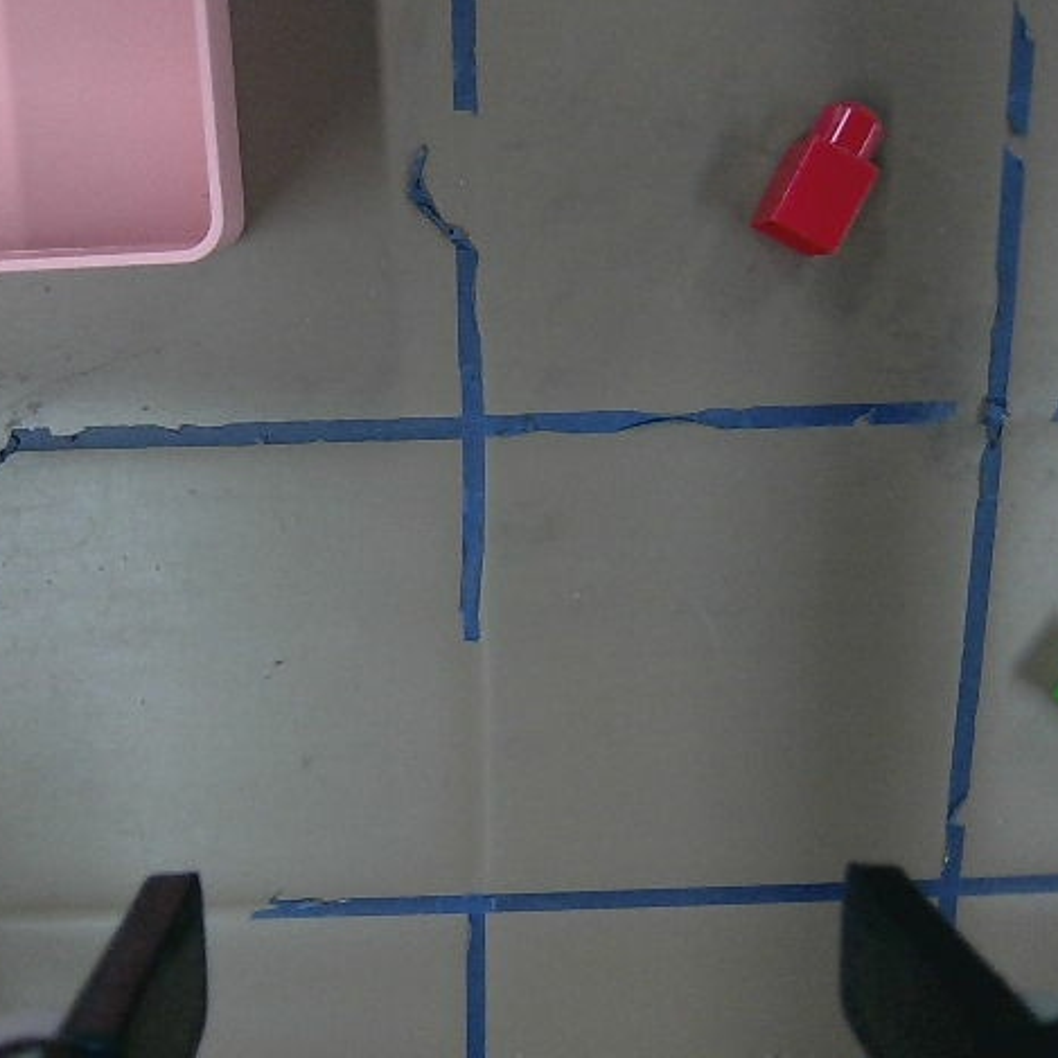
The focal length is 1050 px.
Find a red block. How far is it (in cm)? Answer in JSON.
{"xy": [824, 179], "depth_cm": 42.6}
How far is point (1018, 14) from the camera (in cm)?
44.2
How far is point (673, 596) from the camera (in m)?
0.494
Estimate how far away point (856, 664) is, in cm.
50.2
